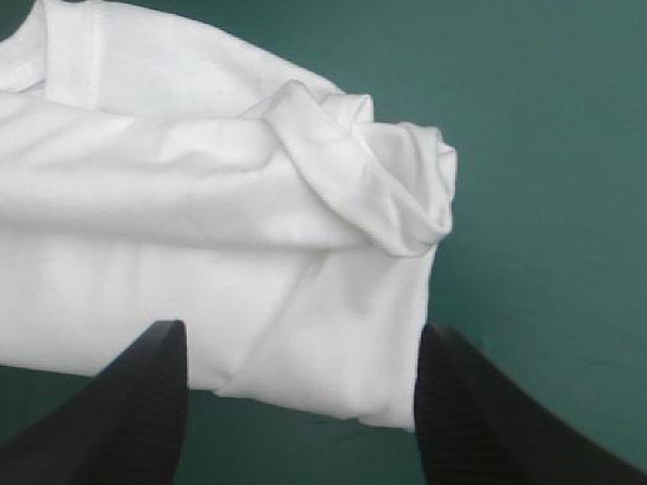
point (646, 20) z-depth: 9.7 in
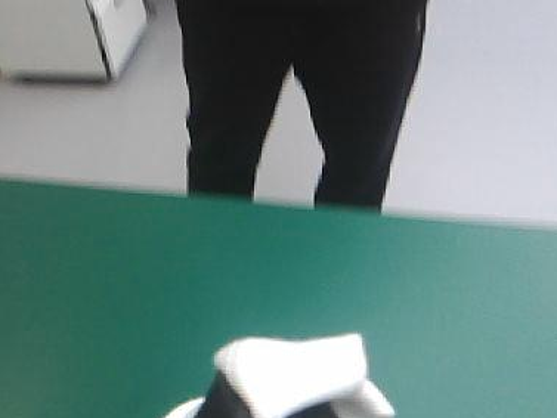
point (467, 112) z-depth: 80.6 in
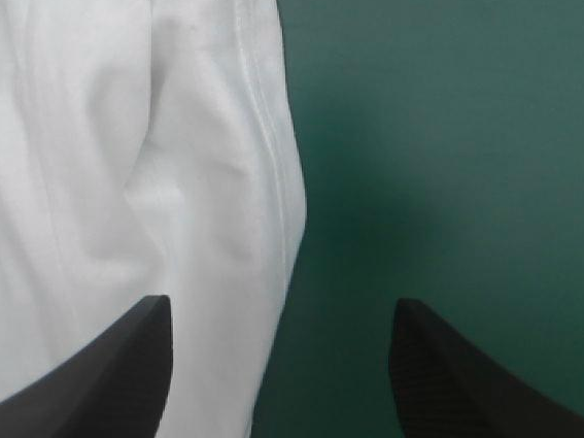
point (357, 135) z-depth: 7.1 in
